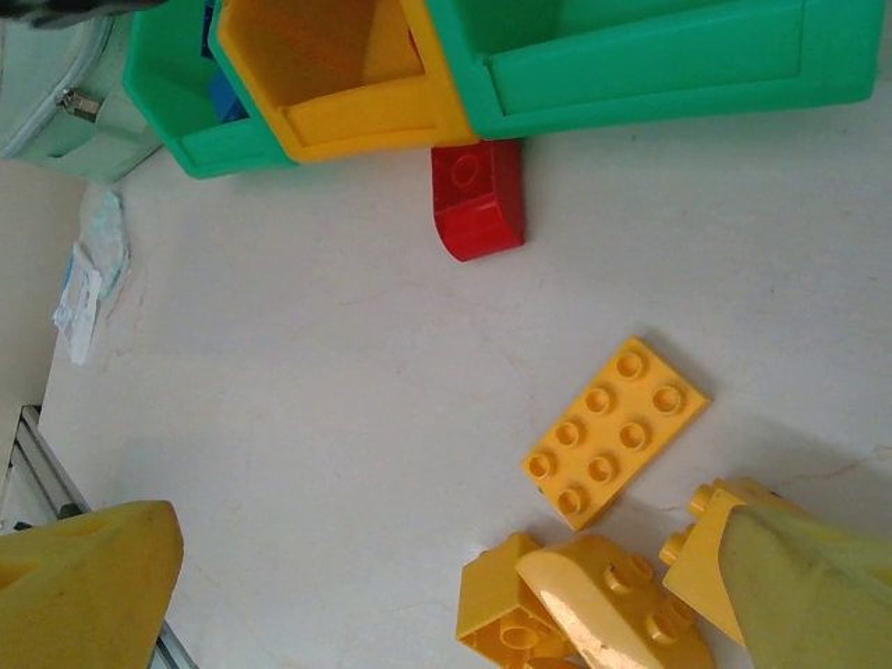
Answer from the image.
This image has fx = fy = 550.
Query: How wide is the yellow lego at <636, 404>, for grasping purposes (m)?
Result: roughly 0.031m
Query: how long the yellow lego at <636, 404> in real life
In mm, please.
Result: Best guess, 62mm.
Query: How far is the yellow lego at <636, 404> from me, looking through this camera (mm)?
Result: That's 178mm.
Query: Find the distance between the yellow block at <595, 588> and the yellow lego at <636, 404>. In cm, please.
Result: About 5.8cm apart.
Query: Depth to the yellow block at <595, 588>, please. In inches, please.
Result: It's about 6.2in away.
